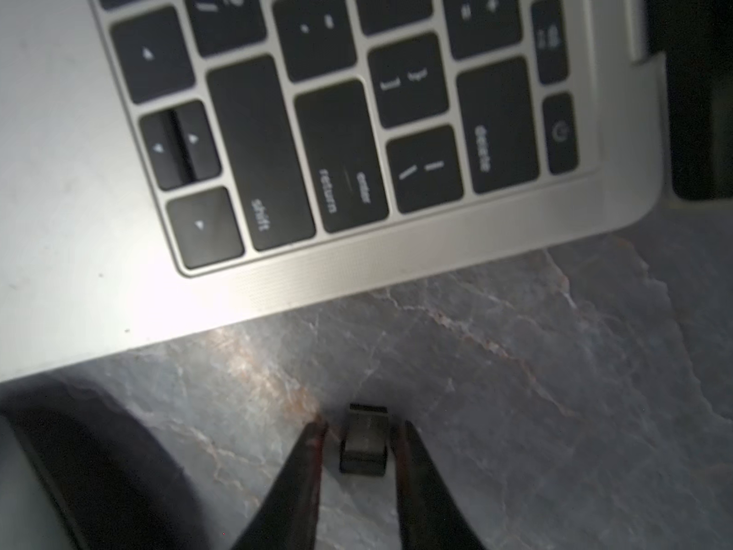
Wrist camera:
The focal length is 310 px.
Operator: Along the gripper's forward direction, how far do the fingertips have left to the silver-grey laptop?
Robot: 0.5in
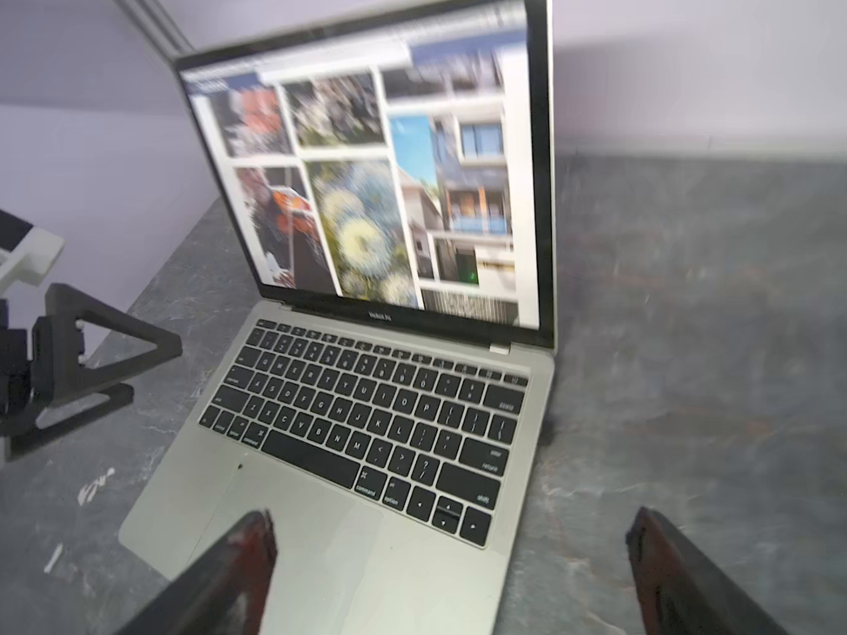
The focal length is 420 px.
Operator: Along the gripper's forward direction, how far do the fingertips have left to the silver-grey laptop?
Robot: 8.3in
